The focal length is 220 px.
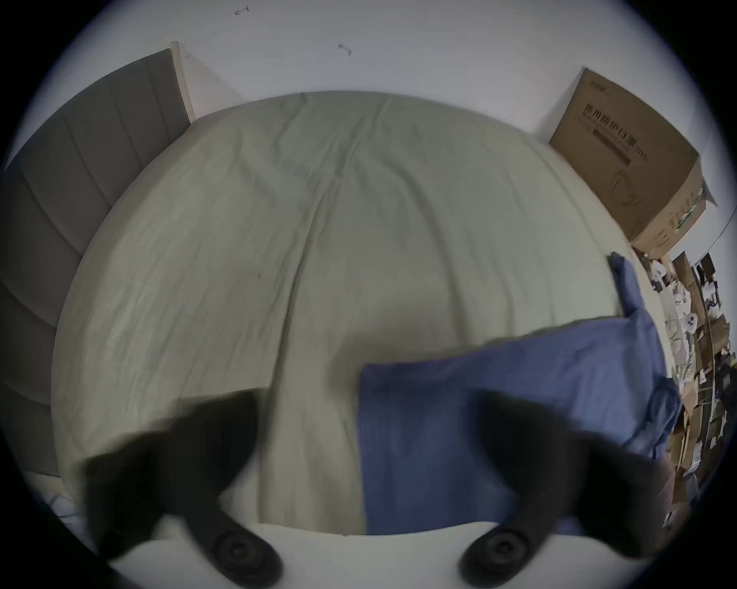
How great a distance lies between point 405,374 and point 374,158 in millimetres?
284

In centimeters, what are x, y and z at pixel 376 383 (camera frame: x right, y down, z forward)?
(0.5, 6.1, 14.2)

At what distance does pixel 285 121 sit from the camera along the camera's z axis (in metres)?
0.347

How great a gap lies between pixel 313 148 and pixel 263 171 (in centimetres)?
8.9

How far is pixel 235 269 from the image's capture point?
0.578 ft

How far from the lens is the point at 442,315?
17.0 cm

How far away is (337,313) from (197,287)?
0.459 ft

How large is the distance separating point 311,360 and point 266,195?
199 mm

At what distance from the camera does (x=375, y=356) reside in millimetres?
152

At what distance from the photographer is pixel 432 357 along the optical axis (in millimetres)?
154

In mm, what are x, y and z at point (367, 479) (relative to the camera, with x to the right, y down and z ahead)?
(-1, 123, 111)

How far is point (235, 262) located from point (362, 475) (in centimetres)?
20.5

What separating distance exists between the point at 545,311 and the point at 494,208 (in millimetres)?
150

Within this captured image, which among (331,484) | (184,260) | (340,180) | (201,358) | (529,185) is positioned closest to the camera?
(331,484)

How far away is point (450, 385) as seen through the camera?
144mm

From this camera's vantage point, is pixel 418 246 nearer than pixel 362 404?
No

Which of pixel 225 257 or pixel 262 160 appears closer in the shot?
pixel 225 257

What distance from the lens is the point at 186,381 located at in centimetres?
12.7

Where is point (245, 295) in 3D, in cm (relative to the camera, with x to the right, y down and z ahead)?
(-10.3, 0.0, 16.6)

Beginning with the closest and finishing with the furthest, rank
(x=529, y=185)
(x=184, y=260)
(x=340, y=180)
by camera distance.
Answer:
(x=184, y=260) < (x=340, y=180) < (x=529, y=185)

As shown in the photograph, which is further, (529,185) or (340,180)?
(529,185)

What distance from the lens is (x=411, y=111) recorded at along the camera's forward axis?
16.44 inches

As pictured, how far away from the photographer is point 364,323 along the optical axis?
16.3cm
